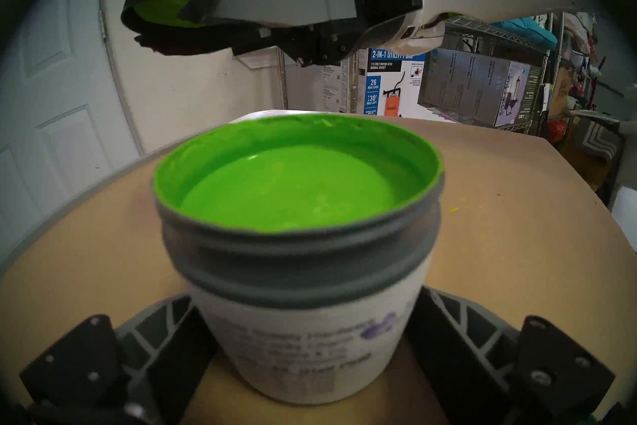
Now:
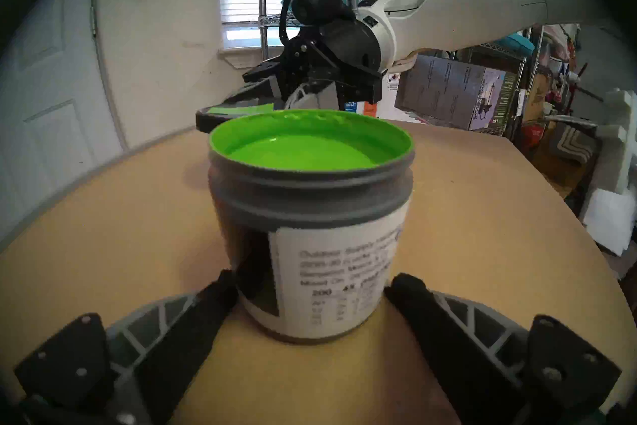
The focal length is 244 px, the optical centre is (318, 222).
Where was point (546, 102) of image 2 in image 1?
[570, 96]
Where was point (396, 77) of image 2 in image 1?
[418, 72]
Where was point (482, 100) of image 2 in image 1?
[508, 95]
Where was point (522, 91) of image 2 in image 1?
[547, 85]
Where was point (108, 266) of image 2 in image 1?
[100, 309]
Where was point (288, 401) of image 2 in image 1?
out of view
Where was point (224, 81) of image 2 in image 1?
[240, 83]
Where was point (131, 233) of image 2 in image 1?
[128, 266]
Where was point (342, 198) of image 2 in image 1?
moved
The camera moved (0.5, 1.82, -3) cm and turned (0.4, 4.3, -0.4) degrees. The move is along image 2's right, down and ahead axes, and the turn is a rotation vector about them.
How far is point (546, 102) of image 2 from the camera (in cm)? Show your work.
Same point in image 1: (570, 96)
Lens distortion: too large to triangulate
Depth by eye ≈ 146.0 cm
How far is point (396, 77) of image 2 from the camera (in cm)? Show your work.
Same point in image 1: (418, 72)
Lens distortion: too large to triangulate
Depth by eye ≈ 68.6 cm
